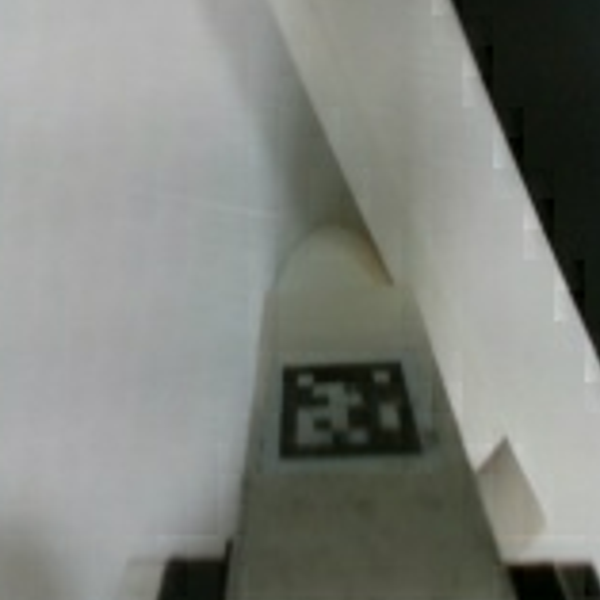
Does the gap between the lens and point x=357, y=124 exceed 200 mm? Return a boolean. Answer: False
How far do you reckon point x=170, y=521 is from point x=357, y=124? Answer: Approximately 83 mm.
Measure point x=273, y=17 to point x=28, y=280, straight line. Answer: Approximately 71 mm.
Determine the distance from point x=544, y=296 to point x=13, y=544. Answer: Approximately 139 mm.
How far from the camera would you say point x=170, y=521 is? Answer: Approximately 162 mm.
